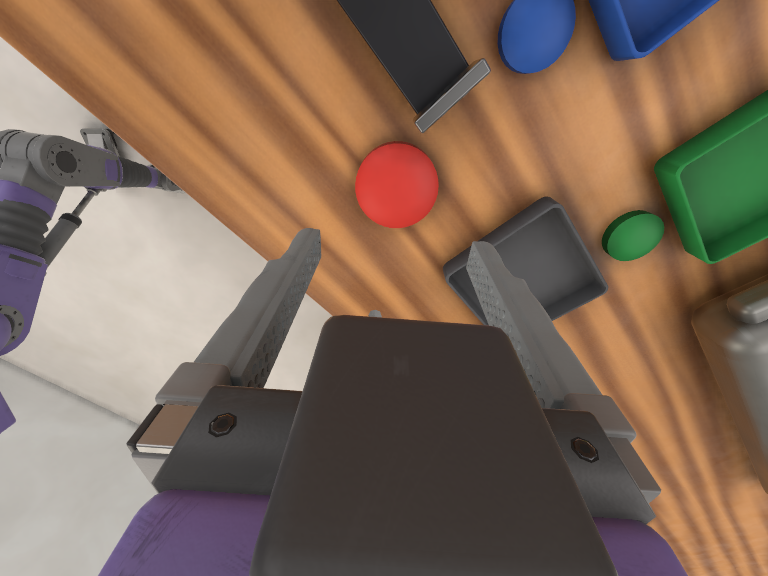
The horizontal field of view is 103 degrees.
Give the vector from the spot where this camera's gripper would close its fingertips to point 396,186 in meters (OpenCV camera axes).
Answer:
(0.004, -0.063, 0.087)

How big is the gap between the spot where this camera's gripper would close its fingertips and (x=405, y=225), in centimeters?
11.8

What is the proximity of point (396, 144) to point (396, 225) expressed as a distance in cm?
6.7

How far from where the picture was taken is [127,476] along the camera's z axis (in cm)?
166.4

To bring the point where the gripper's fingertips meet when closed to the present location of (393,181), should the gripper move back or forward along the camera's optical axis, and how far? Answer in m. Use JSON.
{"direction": "forward", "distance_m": 0.085}

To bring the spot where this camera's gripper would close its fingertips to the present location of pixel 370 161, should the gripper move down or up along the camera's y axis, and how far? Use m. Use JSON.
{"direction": "up", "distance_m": 0.082}

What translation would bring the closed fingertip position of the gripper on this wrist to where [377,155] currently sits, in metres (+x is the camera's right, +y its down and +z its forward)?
(-0.011, -0.085, 0.079)

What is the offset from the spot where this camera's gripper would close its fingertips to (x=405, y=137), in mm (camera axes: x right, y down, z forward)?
(12, -104, 87)

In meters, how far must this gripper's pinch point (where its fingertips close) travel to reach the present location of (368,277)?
0.164

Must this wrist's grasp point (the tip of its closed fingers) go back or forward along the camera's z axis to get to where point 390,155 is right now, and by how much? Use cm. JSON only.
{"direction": "forward", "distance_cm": 7.7}

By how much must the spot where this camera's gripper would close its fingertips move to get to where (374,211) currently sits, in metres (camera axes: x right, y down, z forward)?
(-0.015, -0.046, 0.102)

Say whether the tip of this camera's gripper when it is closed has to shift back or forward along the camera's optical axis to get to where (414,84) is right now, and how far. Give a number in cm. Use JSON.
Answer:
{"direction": "forward", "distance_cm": 4.8}

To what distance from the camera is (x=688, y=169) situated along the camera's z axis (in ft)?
0.847

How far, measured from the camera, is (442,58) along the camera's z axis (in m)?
0.206

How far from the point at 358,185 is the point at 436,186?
66 millimetres

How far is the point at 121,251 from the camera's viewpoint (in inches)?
46.75

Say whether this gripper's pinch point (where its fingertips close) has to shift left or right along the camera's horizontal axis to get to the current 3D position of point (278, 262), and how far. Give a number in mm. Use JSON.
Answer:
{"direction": "left", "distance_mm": 50}

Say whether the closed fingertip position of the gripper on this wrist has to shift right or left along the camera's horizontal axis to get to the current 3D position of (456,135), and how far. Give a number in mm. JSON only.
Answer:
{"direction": "right", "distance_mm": 54}

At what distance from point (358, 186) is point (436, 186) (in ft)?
0.218

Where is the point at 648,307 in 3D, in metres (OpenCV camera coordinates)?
(0.295, 0.022, 0.340)
